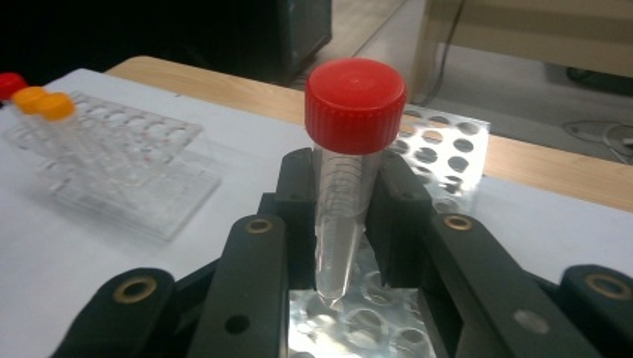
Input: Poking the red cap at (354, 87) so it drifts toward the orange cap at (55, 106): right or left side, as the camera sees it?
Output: right
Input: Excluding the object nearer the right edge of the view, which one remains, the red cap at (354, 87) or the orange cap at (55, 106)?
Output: the orange cap
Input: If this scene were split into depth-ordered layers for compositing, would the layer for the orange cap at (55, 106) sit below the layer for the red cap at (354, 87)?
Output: yes
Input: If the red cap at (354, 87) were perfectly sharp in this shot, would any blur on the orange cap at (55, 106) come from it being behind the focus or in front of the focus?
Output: behind the focus
